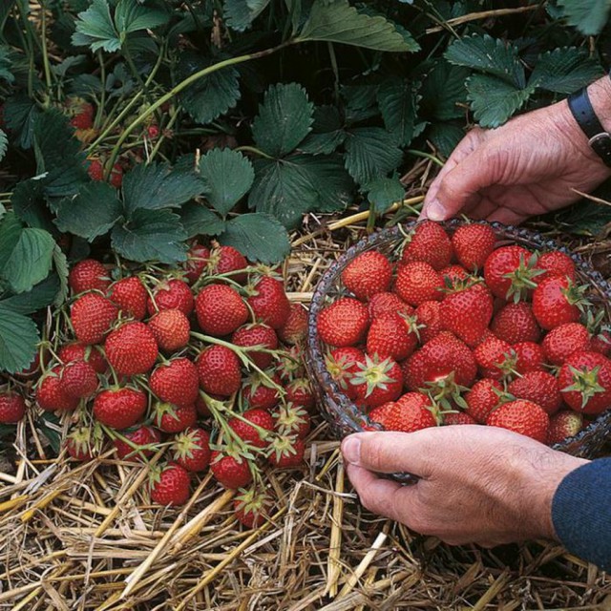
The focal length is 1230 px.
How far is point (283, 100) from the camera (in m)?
0.968
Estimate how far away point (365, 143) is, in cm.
97.9
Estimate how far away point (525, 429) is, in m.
0.770
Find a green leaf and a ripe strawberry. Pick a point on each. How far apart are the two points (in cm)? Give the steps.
Green leaf: pixel (158, 187), depth: about 90.9 cm
Ripe strawberry: pixel (521, 419), depth: about 77.1 cm
Offset in the image plane: about 29.1 cm
Depth offset = 90.9 - 77.1 = 13.8 cm
Distance = sqrt(offset in the image plane^2 + depth offset^2) = sqrt(29.1^2 + 13.8^2) = 32.2 cm
